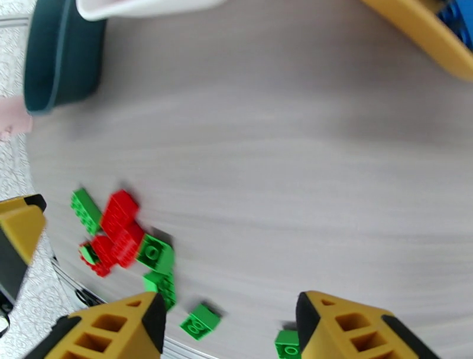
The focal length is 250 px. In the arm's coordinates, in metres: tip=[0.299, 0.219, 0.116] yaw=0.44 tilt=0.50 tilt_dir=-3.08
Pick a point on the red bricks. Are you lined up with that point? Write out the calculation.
Red bricks: pixel (119, 228)
Going straight down, the gripper lands at: (303, 211)
Offset right in the image ~ -0.193 m
Offset up in the image ~ -0.052 m
Image right, in the arm's axes = (cos(yaw), sin(yaw)) = (cos(0.44), sin(0.44)) = (0.905, 0.426)
Image up, in the arm's axes = (-sin(yaw), cos(yaw)) = (-0.426, 0.905)
Move = offset right * image right + offset up * image up = -0.193 * (0.905, 0.426) + (-0.052) * (-0.426, 0.905) = (-0.153, -0.129) m
Target = tip + move = (0.299, 0.219) + (-0.153, -0.129) = (0.146, 0.090) m
Length of the move = sqrt((-0.153)**2 + (-0.129)**2) = 0.200 m
Lined up (within 0.02 m)? 0.200 >= 0.02, so no
